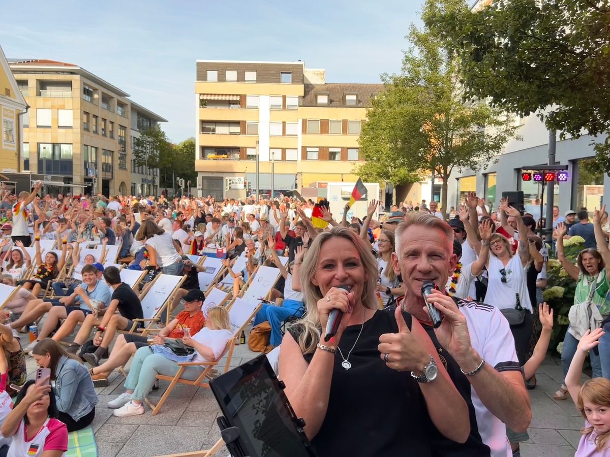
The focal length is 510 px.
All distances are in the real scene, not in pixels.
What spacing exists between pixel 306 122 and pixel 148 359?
158ft

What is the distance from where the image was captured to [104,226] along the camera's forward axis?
470 inches

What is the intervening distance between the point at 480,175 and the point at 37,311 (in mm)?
26938

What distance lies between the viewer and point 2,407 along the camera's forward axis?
3.76 meters

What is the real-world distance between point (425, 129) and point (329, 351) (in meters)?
21.0

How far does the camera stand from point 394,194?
5031 cm

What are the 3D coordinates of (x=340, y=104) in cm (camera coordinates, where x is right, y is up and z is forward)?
(368, 1291, 5316)

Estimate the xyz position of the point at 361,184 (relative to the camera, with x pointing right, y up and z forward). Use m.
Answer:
(1.07, 0.83, 9.60)

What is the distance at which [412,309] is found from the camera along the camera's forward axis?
2.00 metres

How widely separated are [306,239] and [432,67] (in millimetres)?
15501

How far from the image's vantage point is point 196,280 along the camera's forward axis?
994cm

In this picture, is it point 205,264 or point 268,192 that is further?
point 268,192

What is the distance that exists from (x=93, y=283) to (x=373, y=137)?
29.5m

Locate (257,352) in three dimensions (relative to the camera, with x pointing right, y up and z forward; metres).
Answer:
(-0.66, -1.73, 7.09)

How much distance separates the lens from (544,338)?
11.8 ft

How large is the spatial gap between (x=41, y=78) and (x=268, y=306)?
184 ft

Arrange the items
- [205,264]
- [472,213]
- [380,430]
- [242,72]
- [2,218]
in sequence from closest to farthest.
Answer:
[380,430] < [472,213] < [205,264] < [2,218] < [242,72]

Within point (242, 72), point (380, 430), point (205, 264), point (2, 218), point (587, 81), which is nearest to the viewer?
point (380, 430)

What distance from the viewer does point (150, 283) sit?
8.05 metres

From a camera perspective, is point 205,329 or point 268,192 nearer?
point 205,329

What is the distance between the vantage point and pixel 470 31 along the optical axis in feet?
24.1

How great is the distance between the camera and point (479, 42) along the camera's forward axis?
7402 millimetres

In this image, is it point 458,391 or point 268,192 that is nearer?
point 458,391
